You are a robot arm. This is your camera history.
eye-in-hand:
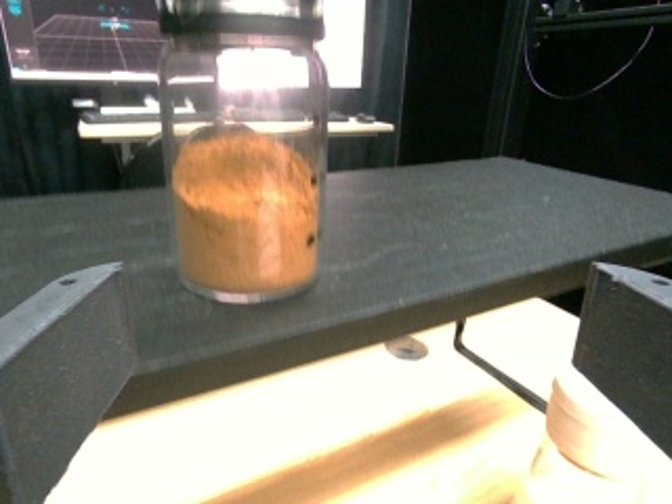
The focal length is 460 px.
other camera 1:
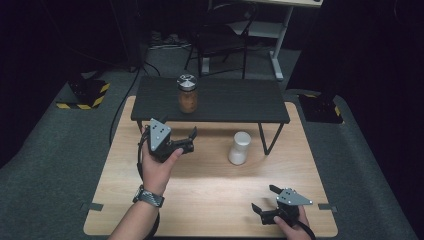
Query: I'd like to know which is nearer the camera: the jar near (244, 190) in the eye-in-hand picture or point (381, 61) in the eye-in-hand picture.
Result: jar near (244, 190) in the eye-in-hand picture
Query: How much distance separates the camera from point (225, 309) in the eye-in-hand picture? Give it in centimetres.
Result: 14.1
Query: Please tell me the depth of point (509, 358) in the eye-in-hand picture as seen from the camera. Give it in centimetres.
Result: 42.7
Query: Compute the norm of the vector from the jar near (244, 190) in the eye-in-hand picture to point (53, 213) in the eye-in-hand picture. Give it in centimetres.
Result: 14.4
